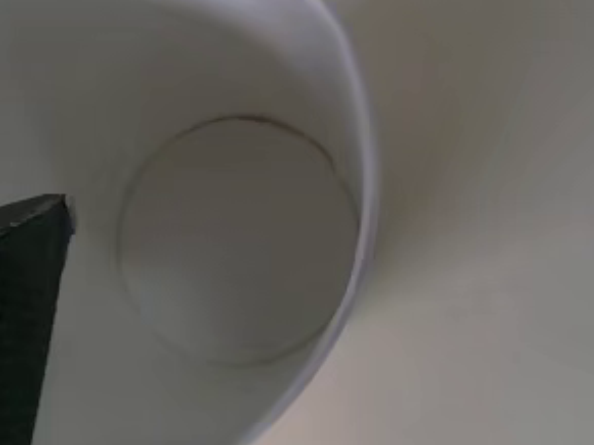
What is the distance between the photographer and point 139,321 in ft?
0.54

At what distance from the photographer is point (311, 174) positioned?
0.16 meters

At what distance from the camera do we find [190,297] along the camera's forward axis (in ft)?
0.54

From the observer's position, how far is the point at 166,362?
6.24 inches

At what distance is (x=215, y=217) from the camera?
166 millimetres

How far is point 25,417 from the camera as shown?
84 millimetres

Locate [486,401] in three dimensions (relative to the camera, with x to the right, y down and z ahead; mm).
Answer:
(34, 32, 150)

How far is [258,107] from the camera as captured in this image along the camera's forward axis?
15.9 cm

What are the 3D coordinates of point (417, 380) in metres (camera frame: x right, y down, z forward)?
(0.022, 0.029, 0.154)

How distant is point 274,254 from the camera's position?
16.3cm

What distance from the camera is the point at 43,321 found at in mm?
91

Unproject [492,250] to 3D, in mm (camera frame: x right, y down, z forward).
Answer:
(37, 5, 153)
